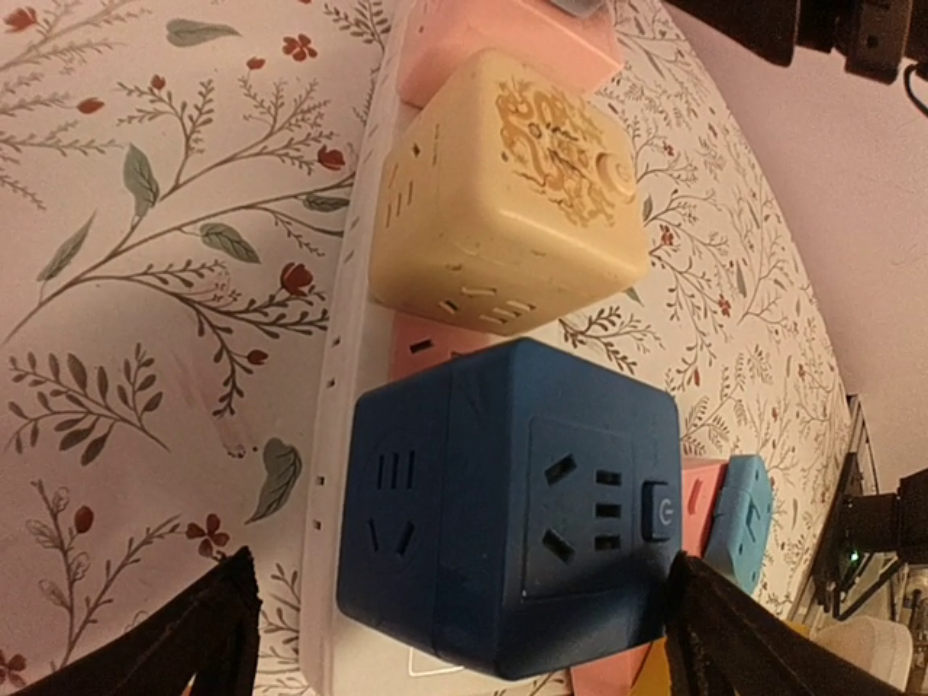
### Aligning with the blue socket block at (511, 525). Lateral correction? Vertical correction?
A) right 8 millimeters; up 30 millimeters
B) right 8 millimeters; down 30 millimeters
A

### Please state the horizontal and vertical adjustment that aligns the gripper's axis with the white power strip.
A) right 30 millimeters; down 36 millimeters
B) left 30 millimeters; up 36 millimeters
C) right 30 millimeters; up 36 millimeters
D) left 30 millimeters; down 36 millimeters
D

